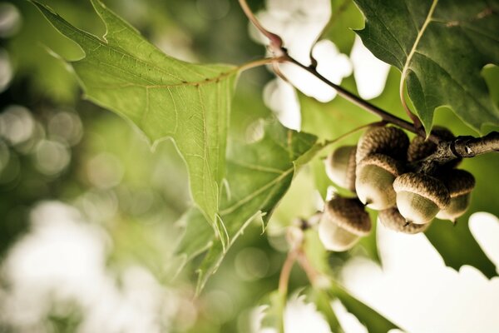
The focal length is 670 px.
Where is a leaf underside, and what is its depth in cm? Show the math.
Pixel: (249, 191)
Edges: (185, 260), (297, 132)
Size in the image = sqrt((297 - 185)^2 + (260 - 132)^2) = 170 px
Actual size: about 5.4 cm
Distance = focal length * actual size / size in the image = 670 * 5.4 / 170 = 21.3 cm
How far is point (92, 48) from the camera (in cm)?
18.0
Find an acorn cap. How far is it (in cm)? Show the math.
Pixel: (423, 187)
Edges: (395, 178), (450, 197)
Size in the image = sqrt((450 - 395)^2 + (197 - 178)^2) = 58 px
Actual size: about 1.5 cm
Distance = focal length * actual size / size in the image = 670 * 1.5 / 58 = 17.3 cm
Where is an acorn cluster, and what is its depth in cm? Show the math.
Pixel: (390, 186)
Edges: (325, 205), (470, 173)
Size in the image = sqrt((470 - 325)^2 + (205 - 173)^2) = 148 px
Actual size: about 4.2 cm
Distance = focal length * actual size / size in the image = 670 * 4.2 / 148 = 19.0 cm
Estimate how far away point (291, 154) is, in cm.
21.2
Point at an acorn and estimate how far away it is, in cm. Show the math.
Pixel: (420, 196)
Edges: (393, 186), (446, 207)
Size in the image = sqrt((446 - 393)^2 + (207 - 186)^2) = 57 px
Actual size: about 1.5 cm
Distance = focal length * actual size / size in the image = 670 * 1.5 / 57 = 17.6 cm
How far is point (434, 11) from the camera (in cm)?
17.2
